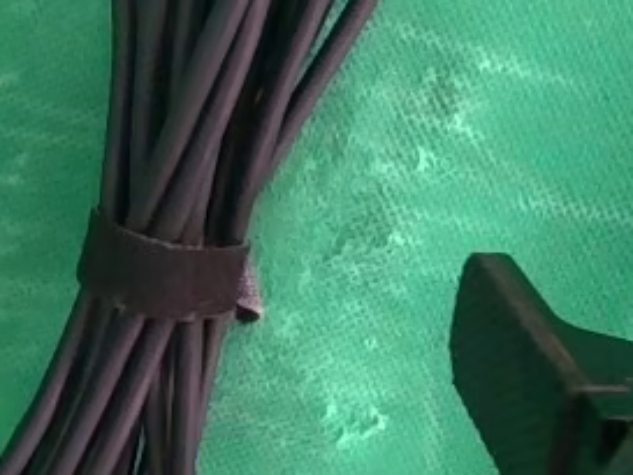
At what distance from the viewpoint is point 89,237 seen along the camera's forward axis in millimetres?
148

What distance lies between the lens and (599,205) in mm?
185

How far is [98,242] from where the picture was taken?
0.145 m

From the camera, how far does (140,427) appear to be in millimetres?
157

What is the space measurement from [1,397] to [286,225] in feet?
0.191

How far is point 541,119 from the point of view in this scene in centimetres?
18.0

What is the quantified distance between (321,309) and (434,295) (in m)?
0.020

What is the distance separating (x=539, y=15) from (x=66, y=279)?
0.090 meters

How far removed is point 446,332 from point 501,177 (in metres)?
0.029

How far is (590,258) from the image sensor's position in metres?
0.187

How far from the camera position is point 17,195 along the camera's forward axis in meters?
0.164

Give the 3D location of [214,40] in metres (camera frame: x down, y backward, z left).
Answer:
(-0.027, -0.137, 0.014)

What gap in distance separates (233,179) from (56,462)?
5.0 centimetres

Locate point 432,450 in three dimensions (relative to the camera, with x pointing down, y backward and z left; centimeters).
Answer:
(3.8, -19.0, -2.0)

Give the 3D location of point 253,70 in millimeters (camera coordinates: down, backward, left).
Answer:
(-24, -146, 9)

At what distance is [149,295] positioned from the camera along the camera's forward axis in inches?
5.67

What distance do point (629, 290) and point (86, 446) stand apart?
0.099 meters

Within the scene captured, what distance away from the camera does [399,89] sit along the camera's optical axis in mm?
174
